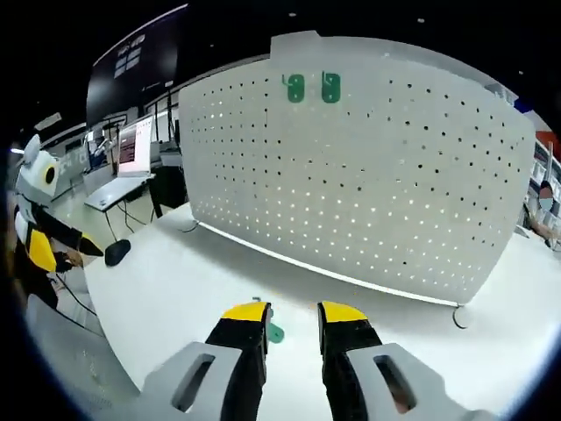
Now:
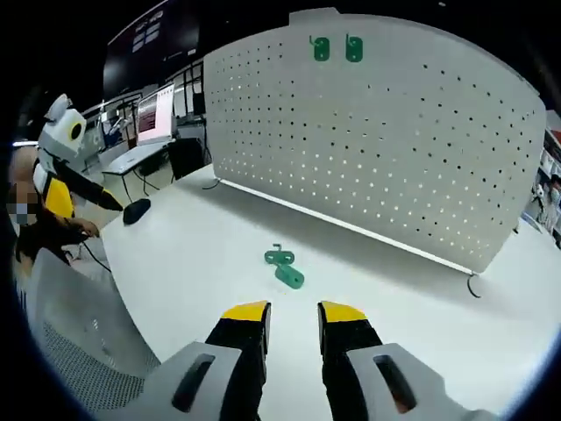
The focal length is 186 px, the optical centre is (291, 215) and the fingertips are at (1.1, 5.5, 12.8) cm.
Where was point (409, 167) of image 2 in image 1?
[393, 198]
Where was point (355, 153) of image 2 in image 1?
[334, 187]
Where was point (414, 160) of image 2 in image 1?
[398, 191]
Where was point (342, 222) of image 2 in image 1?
[321, 269]
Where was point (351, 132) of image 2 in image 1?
[329, 165]
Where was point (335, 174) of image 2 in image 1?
[313, 211]
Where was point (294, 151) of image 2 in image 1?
[272, 190]
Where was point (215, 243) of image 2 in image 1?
[195, 295]
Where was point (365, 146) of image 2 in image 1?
[345, 179]
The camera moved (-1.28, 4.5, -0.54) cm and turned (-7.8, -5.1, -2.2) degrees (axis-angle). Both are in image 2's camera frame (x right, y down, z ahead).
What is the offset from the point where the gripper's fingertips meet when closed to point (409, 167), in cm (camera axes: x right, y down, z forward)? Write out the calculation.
Match in image 1: (393, 198)
Lens distortion: too large to triangulate
Estimated depth ≈ 22.8 cm
Right of the camera ≈ 17.5 cm
Down from the camera ≈ -7.2 cm
From the fingertips = (right, down, depth) − fingertips = (17.5, -7.2, 22.8) − (1.1, 5.5, 12.8) = (16.4, -12.7, 10.0) cm
Between the fingers? no
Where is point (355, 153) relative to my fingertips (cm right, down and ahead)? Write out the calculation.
Match in image 1: (334, 187)
Lens distortion: too large to triangulate
Estimated depth ≈ 26.8 cm
Right of the camera ≈ 10.0 cm
Down from the camera ≈ -9.8 cm
From the fingertips = (right, down, depth) − fingertips = (10.0, -9.8, 26.8) − (1.1, 5.5, 12.8) = (8.9, -15.3, 14.0) cm
Between the fingers? no
